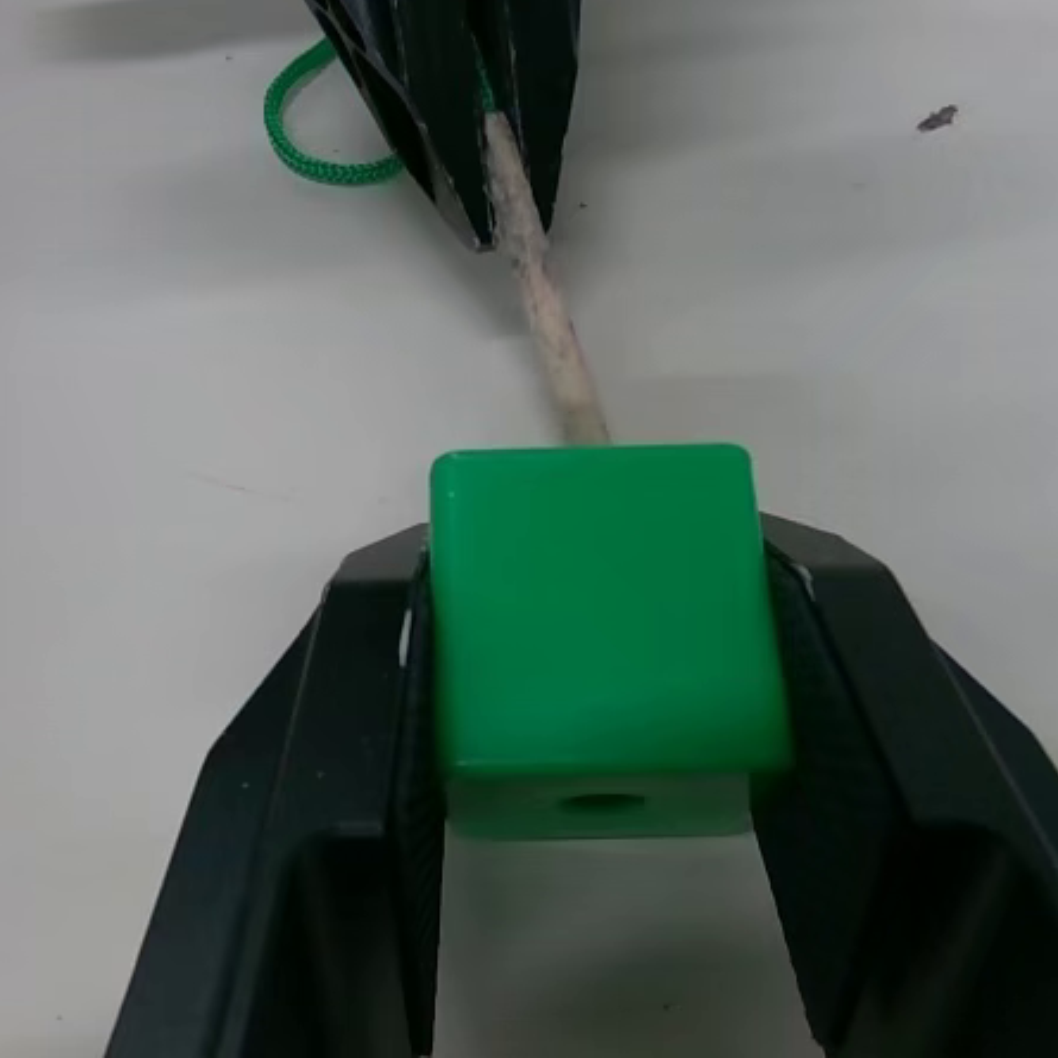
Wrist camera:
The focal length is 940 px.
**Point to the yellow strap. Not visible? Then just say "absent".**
absent

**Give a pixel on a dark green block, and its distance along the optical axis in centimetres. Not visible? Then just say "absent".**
<602, 628>, 7 cm

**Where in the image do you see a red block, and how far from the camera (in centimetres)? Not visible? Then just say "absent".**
absent

